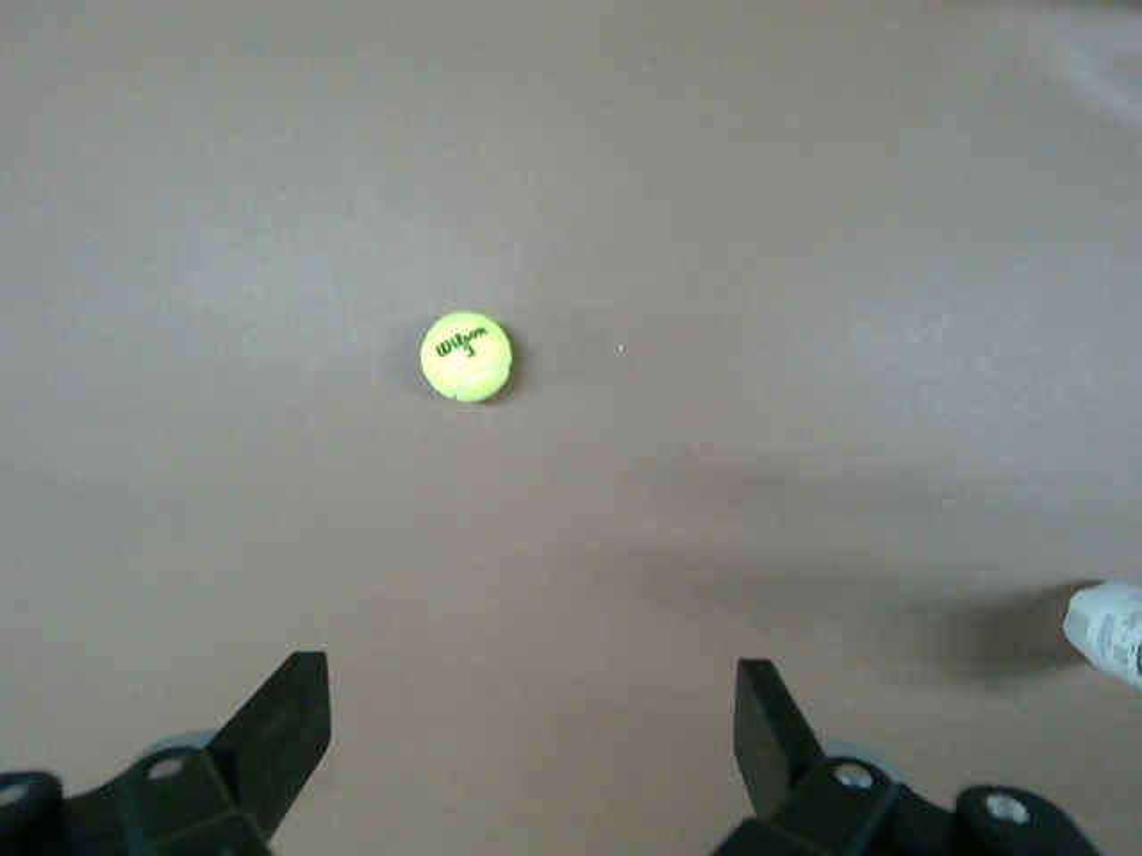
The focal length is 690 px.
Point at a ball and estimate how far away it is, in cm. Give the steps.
Location: (466, 352)
Opposite edges: (466, 312), (466, 402)
Size in the image = 402 - 312 = 90 px
Actual size ≈ 6.7 cm
Distance from the camera = focal length · actual size / size in the image = 690 · 6.7 / 90 = 51.4 cm
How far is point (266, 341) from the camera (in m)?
0.570
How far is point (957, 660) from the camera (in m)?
0.600
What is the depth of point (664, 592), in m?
0.592
